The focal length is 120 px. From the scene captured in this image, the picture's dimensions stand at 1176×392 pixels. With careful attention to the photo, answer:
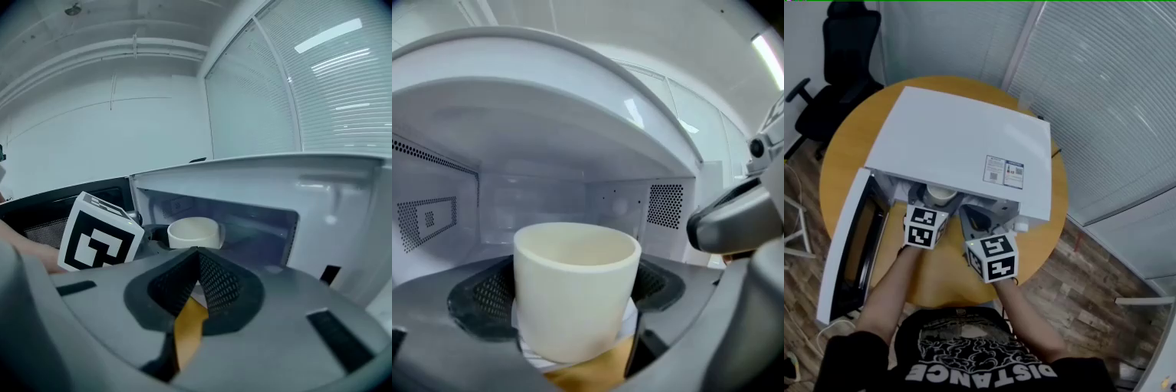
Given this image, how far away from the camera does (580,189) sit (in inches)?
12.80

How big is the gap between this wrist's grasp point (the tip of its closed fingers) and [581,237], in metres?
0.013

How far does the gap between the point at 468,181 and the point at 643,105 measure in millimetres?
295

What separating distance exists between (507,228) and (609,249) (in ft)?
0.872

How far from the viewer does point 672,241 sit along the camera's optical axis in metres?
0.135

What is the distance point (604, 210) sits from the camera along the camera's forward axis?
261 millimetres

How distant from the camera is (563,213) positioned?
311 mm

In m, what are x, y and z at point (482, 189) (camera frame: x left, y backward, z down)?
(0.242, -0.200, -0.016)

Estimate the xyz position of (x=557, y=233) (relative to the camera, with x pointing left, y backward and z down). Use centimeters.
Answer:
(2.9, -10.8, 3.7)

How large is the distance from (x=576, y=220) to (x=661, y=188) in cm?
23.7

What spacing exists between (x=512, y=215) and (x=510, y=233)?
48 mm

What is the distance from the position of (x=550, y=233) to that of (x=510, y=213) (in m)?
0.212

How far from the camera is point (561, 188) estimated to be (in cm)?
30.1

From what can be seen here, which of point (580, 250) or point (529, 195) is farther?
point (529, 195)

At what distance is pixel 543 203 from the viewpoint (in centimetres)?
28.4

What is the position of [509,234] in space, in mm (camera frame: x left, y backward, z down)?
(199, -247, 101)

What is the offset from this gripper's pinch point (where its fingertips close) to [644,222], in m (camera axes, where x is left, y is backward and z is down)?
(-0.098, -0.067, -0.013)

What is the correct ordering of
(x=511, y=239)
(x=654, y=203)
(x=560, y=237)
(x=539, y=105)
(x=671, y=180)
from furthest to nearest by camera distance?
1. (x=511, y=239)
2. (x=654, y=203)
3. (x=671, y=180)
4. (x=560, y=237)
5. (x=539, y=105)

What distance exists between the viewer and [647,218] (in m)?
0.171

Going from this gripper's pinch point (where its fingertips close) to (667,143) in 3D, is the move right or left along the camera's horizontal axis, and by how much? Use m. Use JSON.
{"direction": "right", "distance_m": 0.061}

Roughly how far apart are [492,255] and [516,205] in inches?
5.22

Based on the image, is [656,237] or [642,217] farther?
[642,217]

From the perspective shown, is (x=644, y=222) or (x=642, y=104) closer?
(x=642, y=104)

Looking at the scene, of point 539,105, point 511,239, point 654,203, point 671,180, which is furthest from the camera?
point 511,239

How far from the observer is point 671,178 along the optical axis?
0.140m

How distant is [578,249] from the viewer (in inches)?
4.41

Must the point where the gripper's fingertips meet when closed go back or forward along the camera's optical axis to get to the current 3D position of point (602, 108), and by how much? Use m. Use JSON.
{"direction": "back", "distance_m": 0.069}
